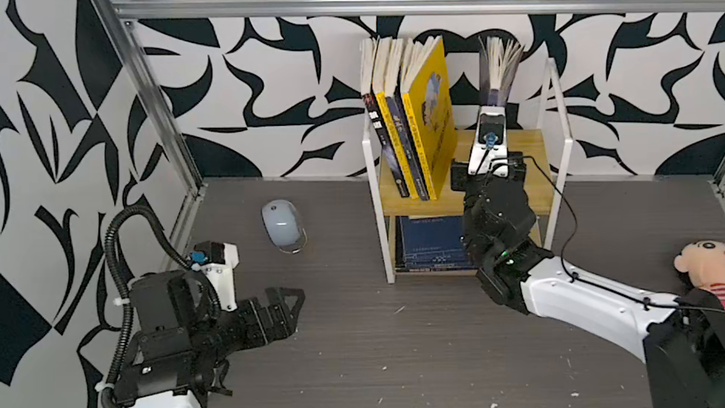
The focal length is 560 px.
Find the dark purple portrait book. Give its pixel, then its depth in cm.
(395, 99), 77.4 cm
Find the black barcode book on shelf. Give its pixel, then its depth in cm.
(373, 104), 78.2 cm
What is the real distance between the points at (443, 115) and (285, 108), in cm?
39.5
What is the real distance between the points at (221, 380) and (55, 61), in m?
0.557
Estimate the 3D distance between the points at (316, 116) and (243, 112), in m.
0.150
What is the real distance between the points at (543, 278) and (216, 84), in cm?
79.1
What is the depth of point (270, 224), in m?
1.056
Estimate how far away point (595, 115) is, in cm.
117.5
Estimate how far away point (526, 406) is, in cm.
91.6
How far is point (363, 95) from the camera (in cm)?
76.9
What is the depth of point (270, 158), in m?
1.244
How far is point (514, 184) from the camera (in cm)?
66.7
